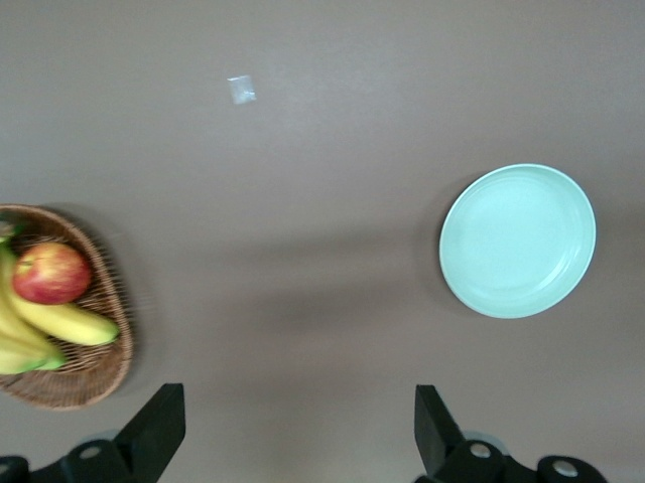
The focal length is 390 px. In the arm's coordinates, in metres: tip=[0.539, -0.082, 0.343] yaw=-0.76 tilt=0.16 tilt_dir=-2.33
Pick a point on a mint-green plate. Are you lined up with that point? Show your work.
Mint-green plate: at (517, 242)
Going straight down, the gripper lands at: (317, 228)
Gap right in the image ≈ 0.260 m
Gap up in the image ≈ -0.022 m
Image right, in the arm's axes = (cos(yaw), sin(yaw)) = (cos(-0.76), sin(-0.76)) = (0.725, -0.689)
Image up, in the arm's axes = (-sin(yaw), cos(yaw)) = (0.689, 0.725)
Move = gap right × image right + gap up × image up = 0.260 × (0.725, -0.689) + (-0.022) × (0.689, 0.725) = (0.173, -0.195) m
New position = tip + move = (0.539, -0.082) + (0.173, -0.195) = (0.712, -0.277) m
Distance to move = √(0.173² + (-0.195)²) = 0.261 m
Lined up (within 0.02 m)? 0.261 ≥ 0.02, so no
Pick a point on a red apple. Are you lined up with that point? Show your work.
Red apple: at (50, 274)
Going straight down, the gripper lands at: (317, 228)
Gap right in the image ≈ -0.304 m
Gap up in the image ≈ -0.032 m
Image right, in the arm's axes = (cos(yaw), sin(yaw)) = (cos(-0.76), sin(-0.76)) = (0.725, -0.689)
Image up, in the arm's axes = (-sin(yaw), cos(yaw)) = (0.689, 0.725)
Move = gap right × image right + gap up × image up = -0.304 × (0.725, -0.689) + (-0.032) × (0.689, 0.725) = (-0.242, 0.186) m
New position = tip + move = (0.539, -0.082) + (-0.242, 0.186) = (0.297, 0.104) m
Distance to move = √((-0.242)² + 0.186²) = 0.305 m
Lined up (within 0.02 m)? 0.305 ≥ 0.02, so no
